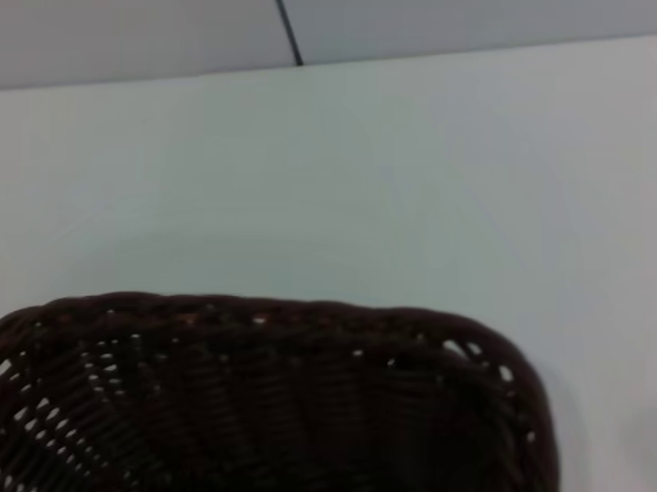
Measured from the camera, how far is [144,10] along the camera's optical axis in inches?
17.71

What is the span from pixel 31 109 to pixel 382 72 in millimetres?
204

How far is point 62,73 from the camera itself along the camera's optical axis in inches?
19.41

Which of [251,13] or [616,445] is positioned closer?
[616,445]

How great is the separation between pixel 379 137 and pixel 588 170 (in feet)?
0.335

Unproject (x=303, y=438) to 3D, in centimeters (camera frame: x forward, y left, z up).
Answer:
(31.8, 0.9, -7.3)

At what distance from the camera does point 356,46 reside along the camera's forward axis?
462mm

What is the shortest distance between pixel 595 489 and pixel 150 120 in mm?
294

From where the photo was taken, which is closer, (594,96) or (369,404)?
(369,404)

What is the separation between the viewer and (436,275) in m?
0.375

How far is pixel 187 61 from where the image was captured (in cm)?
47.9

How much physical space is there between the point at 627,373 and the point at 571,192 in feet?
0.302

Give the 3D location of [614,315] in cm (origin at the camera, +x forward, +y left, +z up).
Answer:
(35.2, -11.8, -2.9)

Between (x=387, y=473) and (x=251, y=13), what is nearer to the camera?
(x=387, y=473)

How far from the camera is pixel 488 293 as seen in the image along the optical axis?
1.199ft

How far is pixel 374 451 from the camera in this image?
31.6 centimetres

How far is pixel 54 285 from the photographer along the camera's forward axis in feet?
1.319

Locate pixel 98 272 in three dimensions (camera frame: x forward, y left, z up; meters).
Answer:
(0.402, 0.111, -0.013)

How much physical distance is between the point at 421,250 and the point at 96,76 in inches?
9.21

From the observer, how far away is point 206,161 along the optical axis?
0.438m

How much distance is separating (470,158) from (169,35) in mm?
182
